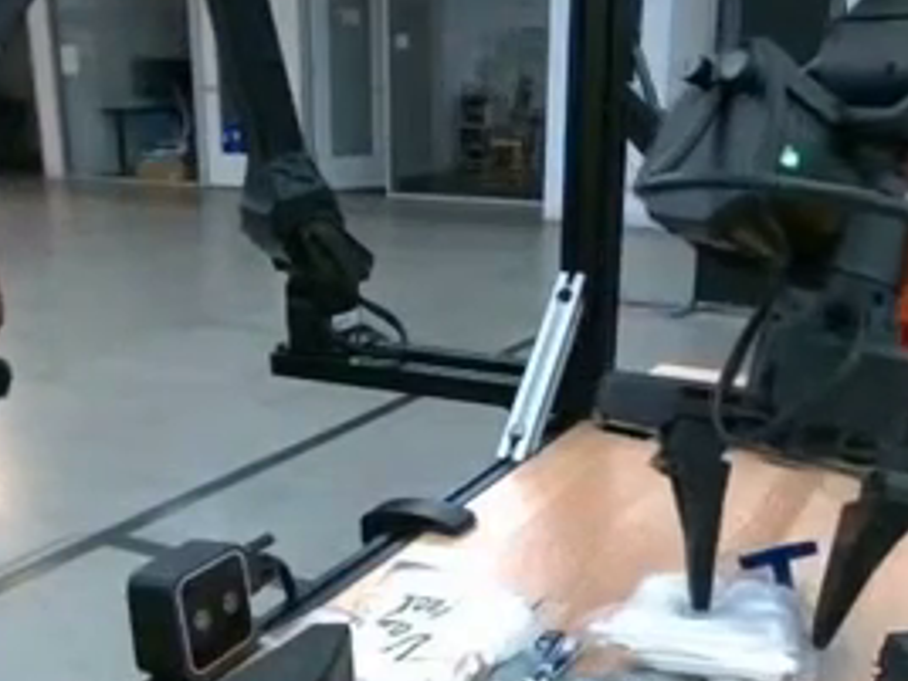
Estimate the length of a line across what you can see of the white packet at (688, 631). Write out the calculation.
Actual span ≈ 9.0 cm
Endpoints: (594, 637), (801, 625)
Span in pixels = √((801 − 594)² + (637 − 625)²) = 207 px
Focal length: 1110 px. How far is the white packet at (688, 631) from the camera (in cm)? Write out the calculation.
Depth = focal length × actual span / span in pixels = 1110 × 9.0 / 207 = 48.3 cm
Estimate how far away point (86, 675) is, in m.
2.00
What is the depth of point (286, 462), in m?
3.00
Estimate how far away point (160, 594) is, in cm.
42.5
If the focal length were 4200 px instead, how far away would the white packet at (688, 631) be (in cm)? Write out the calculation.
Depth = focal length × actual span / span in pixels = 4200 × 9.0 / 207 = 182.6 cm
